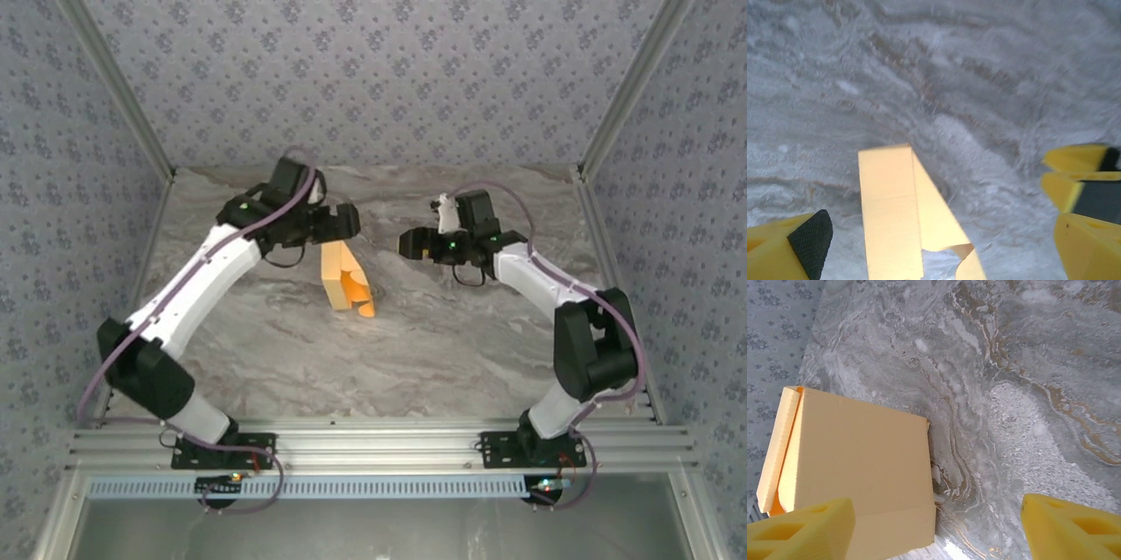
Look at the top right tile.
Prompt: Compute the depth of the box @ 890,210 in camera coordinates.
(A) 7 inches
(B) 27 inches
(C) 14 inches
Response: A

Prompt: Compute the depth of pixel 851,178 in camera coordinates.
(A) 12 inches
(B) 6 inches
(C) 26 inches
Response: A

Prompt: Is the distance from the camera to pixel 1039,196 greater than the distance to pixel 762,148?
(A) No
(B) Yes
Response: B

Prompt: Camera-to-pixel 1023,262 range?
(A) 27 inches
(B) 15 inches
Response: B

